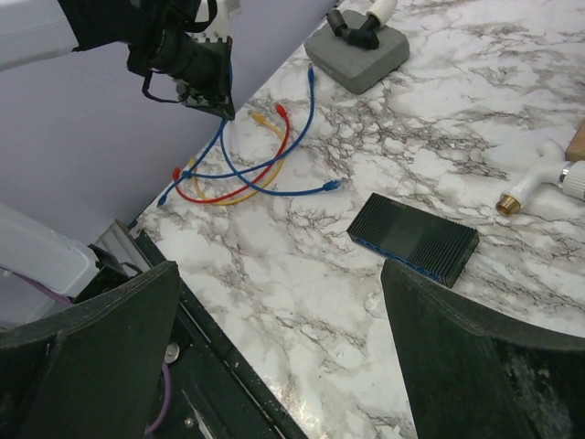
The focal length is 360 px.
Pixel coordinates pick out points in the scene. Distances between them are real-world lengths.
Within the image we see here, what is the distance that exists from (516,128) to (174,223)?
57.3 centimetres

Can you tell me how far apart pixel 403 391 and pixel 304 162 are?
375mm

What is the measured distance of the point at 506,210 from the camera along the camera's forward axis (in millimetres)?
401

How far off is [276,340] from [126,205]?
19.36 inches

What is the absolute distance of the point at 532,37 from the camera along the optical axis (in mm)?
526

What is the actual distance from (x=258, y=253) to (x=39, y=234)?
0.276m

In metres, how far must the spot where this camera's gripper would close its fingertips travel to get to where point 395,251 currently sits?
0.296

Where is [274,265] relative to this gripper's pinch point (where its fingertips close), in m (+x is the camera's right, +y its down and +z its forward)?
(-0.023, 0.044, 0.370)

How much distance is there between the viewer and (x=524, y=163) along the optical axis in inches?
16.98

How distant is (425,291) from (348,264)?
14.42 inches

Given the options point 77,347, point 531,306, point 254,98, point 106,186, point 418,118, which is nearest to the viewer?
point 77,347

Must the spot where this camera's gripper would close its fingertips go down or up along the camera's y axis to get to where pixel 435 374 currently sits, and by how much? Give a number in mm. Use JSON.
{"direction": "down", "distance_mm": 20}

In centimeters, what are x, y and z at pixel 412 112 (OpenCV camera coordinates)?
(18.3, -17.0, 55.5)

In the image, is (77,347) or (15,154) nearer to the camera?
(77,347)

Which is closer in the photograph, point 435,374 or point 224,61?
point 435,374

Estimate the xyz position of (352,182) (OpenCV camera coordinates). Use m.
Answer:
(0.085, -0.058, 0.535)

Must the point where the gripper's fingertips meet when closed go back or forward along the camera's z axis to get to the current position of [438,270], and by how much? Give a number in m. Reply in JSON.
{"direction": "forward", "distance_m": 0.236}

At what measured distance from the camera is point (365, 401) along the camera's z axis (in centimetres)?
37.4

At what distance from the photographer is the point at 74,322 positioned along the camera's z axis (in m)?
0.085

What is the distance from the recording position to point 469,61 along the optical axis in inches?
21.90

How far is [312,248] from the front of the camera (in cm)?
50.5

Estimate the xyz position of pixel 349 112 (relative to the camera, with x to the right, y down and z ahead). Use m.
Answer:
(0.094, -0.189, 0.618)

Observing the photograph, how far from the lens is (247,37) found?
30.55 inches

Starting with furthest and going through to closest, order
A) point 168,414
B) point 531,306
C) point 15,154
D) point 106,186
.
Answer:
point 106,186 > point 15,154 > point 168,414 > point 531,306

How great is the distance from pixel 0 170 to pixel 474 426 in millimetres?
760

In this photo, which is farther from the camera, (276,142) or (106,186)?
(106,186)

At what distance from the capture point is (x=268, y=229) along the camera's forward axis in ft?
1.840
